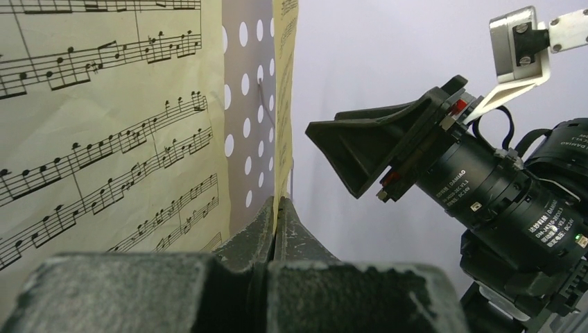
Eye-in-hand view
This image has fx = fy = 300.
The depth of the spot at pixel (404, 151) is 217mm.
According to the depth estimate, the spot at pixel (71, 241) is 112mm from the camera.
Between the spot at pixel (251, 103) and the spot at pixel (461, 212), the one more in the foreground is the spot at pixel (461, 212).
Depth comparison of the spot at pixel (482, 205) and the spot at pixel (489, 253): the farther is the spot at pixel (489, 253).
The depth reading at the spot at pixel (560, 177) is 213mm.
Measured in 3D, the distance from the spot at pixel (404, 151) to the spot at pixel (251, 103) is 148mm.
